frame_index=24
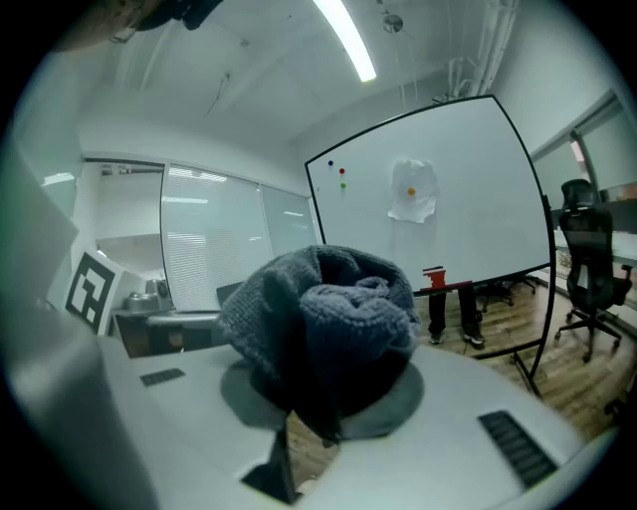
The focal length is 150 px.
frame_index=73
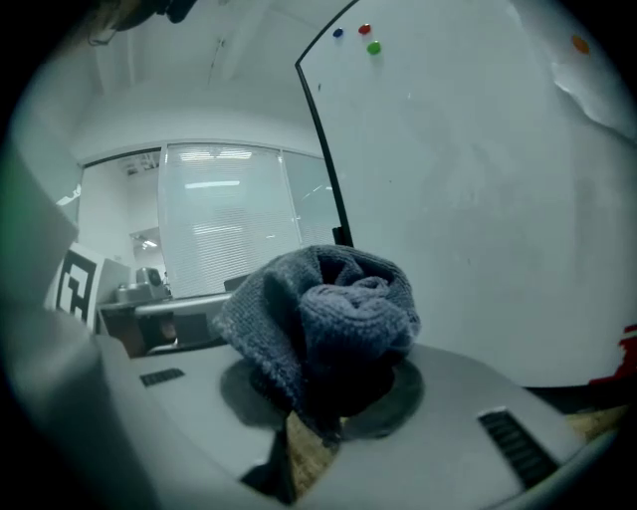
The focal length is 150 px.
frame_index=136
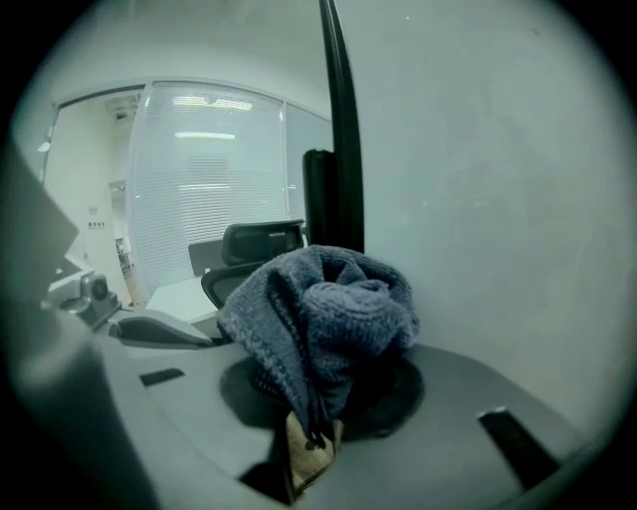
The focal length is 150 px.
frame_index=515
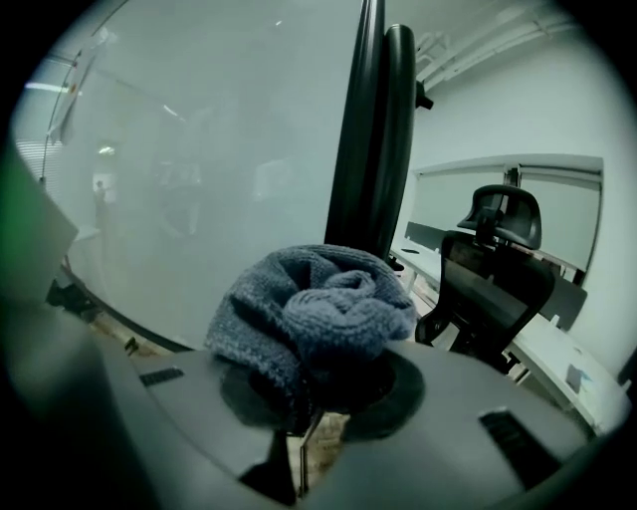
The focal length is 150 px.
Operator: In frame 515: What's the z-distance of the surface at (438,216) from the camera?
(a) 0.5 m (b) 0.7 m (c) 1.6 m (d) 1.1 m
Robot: (c)
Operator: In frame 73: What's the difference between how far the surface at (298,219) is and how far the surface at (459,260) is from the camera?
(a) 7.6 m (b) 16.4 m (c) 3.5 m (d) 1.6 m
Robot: (d)
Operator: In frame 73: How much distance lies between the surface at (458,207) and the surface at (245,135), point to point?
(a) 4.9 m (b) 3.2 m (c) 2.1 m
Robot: (c)
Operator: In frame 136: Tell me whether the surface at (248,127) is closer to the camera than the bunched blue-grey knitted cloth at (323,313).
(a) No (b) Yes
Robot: (a)
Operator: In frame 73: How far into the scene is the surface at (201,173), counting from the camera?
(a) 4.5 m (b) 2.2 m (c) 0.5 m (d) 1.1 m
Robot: (d)
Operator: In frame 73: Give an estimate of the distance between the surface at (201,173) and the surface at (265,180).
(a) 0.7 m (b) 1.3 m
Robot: (a)
